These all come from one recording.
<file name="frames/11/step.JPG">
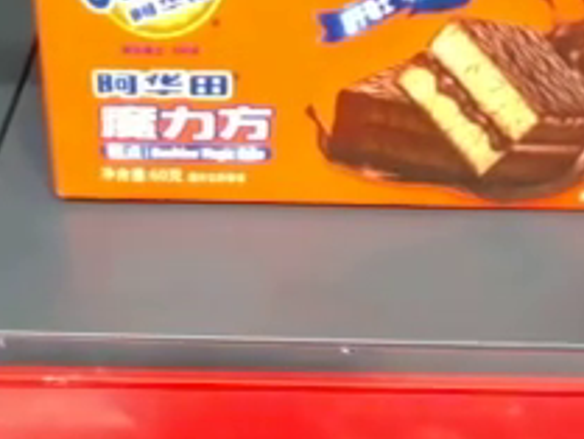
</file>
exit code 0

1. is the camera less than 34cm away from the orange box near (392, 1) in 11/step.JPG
yes
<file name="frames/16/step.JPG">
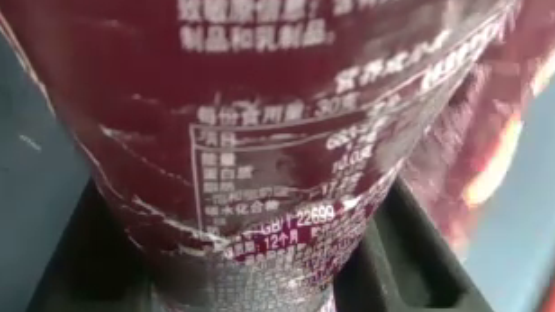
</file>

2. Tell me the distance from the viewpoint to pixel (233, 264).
7cm
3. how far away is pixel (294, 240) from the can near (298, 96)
3cm
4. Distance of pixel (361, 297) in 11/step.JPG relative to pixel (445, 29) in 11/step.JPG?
7cm
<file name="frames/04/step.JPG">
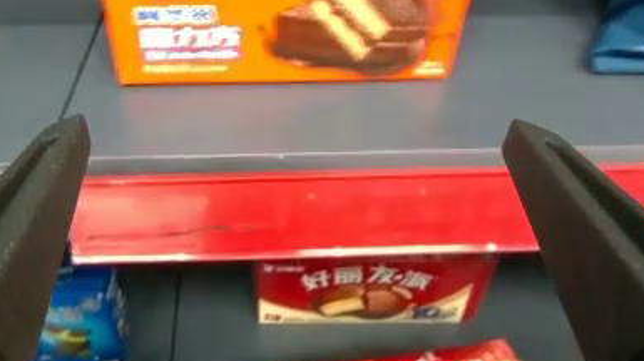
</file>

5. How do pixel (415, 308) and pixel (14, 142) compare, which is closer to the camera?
pixel (14, 142)
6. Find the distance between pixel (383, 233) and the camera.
27cm
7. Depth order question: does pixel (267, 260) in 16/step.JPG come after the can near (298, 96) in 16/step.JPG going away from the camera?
yes
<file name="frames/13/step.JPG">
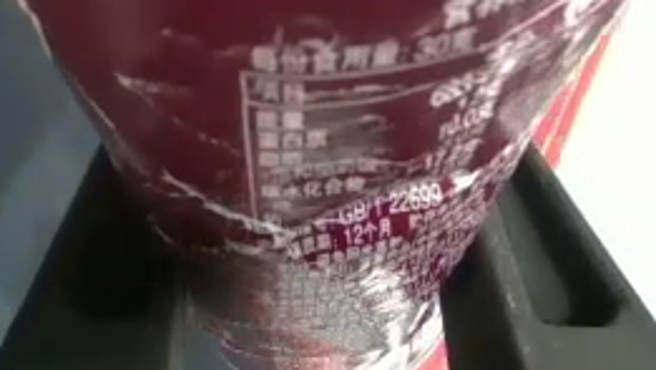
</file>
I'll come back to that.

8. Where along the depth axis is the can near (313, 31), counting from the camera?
5cm
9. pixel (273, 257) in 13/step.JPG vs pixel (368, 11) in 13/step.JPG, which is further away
pixel (273, 257) in 13/step.JPG
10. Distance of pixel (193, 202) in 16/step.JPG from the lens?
6cm
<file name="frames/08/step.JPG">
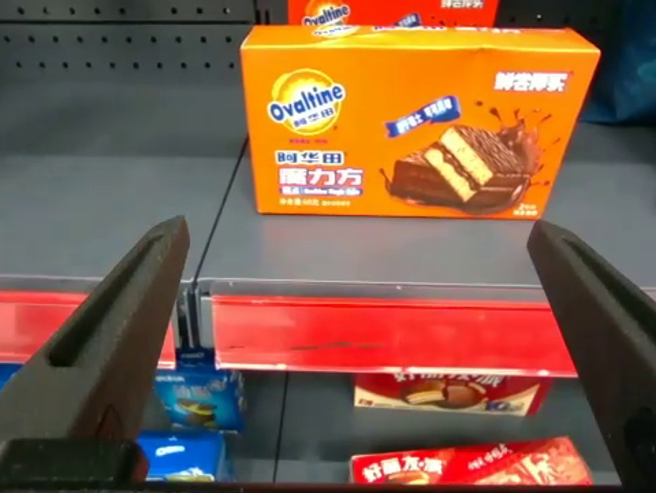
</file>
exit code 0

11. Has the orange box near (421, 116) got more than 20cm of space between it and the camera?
yes
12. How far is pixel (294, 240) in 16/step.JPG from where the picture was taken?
7cm
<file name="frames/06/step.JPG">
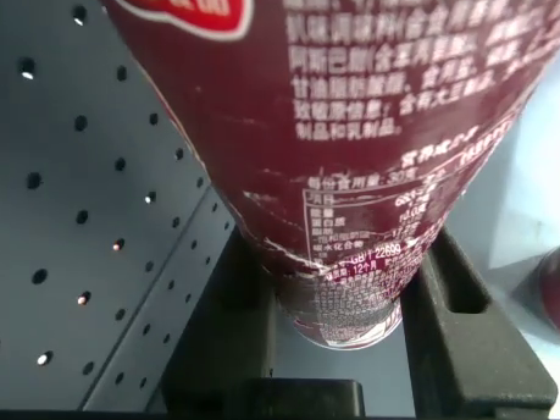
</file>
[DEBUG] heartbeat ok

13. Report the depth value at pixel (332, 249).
6cm
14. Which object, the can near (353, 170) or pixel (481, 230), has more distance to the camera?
pixel (481, 230)
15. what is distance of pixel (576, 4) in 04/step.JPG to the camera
40cm
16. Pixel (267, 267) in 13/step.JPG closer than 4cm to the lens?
no
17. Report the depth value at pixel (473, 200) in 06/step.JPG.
25cm
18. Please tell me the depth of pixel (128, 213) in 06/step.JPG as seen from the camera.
16cm
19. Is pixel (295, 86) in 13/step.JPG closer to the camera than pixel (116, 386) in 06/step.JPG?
yes
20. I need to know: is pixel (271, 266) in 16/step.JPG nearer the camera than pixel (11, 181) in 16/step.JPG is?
yes
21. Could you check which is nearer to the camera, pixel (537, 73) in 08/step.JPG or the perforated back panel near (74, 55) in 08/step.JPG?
pixel (537, 73) in 08/step.JPG
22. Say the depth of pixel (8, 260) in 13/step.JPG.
27cm
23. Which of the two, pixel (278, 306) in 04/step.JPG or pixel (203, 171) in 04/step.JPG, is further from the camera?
pixel (278, 306) in 04/step.JPG
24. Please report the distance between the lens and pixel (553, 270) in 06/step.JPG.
20cm
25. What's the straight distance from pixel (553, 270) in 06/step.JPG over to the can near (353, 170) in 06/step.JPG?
21cm
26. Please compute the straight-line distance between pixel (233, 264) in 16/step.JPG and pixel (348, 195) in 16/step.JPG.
2cm
